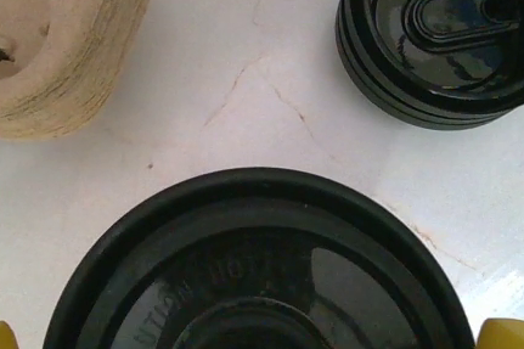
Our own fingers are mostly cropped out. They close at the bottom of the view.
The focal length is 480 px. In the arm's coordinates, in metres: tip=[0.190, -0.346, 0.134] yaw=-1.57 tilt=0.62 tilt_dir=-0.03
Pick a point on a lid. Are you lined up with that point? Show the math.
Lid: pixel (255, 327)
Where the gripper would land if lowered straight down: (245, 346)
Gap right in the picture ≈ 0.002 m
Gap up in the picture ≈ 0.005 m
Picture right, in the arm's axes = (cos(yaw), sin(yaw)) = (cos(-1.57), sin(-1.57)) = (0.001, -1.000)
Picture up, in the arm's axes = (-sin(yaw), cos(yaw)) = (1.000, 0.001)
Move = gap right * picture right + gap up * picture up = 0.002 * (0.001, -1.000) + 0.005 * (1.000, 0.001) = (0.005, -0.002) m
Goal = tip + move = (0.190, -0.346) + (0.005, -0.002) = (0.195, -0.348) m
Length of the move = sqrt(0.005^2 + (-0.002)^2) = 0.005 m
Lined up (within 0.02 m)? 0.005 < 0.02, so yes
